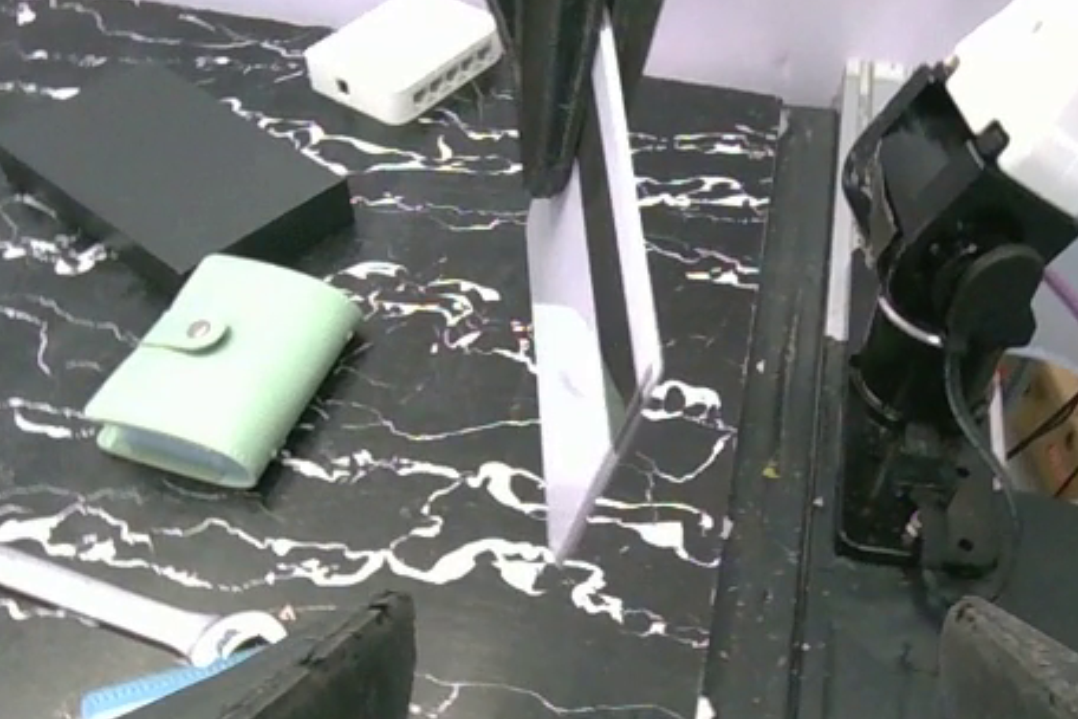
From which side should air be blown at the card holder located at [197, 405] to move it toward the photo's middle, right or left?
left

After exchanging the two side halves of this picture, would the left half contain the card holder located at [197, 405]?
no

